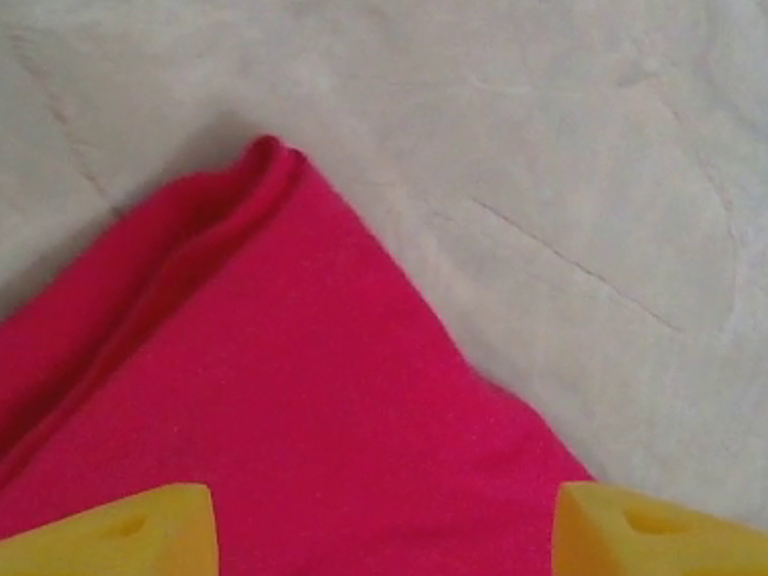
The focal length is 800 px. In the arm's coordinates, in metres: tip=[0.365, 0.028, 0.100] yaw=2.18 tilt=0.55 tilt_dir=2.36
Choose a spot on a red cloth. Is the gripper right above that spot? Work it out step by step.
Red cloth: at (234, 343)
Where the gripper would land: (189, 303)
Error right in the image ≈ 0.008 m
Error up in the image ≈ -0.012 m
Image right, in the arm's axes = (cos(yaw), sin(yaw)) = (cos(2.18), sin(2.18)) = (-0.572, 0.820)
Image up, in the arm's axes = (-sin(yaw), cos(yaw)) = (-0.820, -0.572)
Move = error right × image right + error up × image up = 0.008 × (-0.572, 0.820) + (-0.012) × (-0.820, -0.572) = (0.005, 0.013) m
Target = tip + move = (0.365, 0.028) + (0.005, 0.013) = (0.370, 0.041) m
Distance to move = √(0.005² + 0.013²) = 0.014 m
Lined up (within 0.02 m)? 0.014 < 0.02, so yes
